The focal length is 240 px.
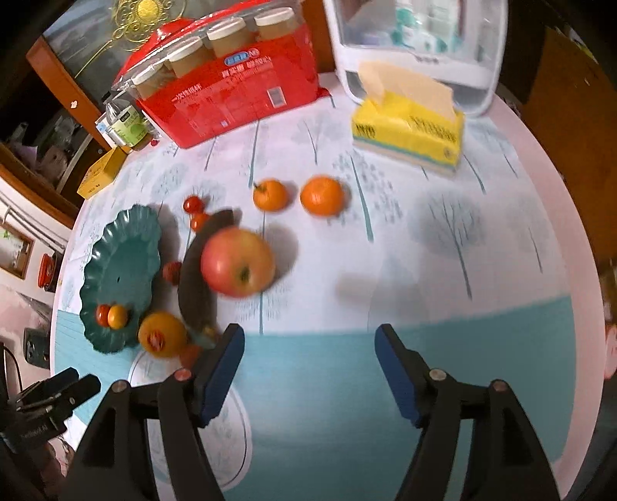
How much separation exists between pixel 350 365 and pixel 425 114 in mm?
277

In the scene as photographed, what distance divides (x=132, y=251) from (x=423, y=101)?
17.93 inches

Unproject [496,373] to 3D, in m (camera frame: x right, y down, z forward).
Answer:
(0.180, 0.105, 0.156)

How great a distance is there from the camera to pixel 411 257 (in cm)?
21.5

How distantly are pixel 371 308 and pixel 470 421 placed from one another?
157 millimetres

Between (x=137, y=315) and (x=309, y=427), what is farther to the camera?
(x=137, y=315)

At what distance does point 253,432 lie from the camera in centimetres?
18.4

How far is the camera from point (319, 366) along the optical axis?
0.198m

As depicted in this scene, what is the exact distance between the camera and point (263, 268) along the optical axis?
0.660ft

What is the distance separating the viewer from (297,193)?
0.269 m

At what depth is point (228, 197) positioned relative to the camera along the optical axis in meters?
0.290

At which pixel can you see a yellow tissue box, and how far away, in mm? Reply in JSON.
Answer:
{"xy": [408, 130], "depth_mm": 213}

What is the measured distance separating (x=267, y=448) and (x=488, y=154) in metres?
0.453

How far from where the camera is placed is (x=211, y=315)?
234mm

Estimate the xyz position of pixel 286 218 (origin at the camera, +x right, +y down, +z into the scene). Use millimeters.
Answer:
(-26, -52, 259)

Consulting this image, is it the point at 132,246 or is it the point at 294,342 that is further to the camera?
the point at 132,246

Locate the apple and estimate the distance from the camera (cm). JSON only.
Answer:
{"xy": [238, 262], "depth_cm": 18.8}

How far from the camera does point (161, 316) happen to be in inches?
7.98
